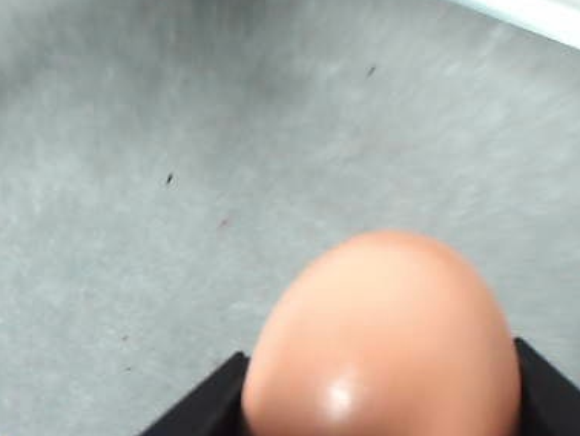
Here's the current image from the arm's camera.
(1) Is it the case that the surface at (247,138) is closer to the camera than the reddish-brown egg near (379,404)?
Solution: No
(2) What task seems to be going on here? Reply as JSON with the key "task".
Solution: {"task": "holding an egg in a gripper"}
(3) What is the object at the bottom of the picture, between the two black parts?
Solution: It looks like a smooth brown egg.
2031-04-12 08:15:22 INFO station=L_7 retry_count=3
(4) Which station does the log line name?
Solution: The log line names station L_7.
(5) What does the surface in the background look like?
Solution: A plain grey surface with small dark specks
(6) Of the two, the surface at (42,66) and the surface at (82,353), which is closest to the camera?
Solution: The surface at (82,353)
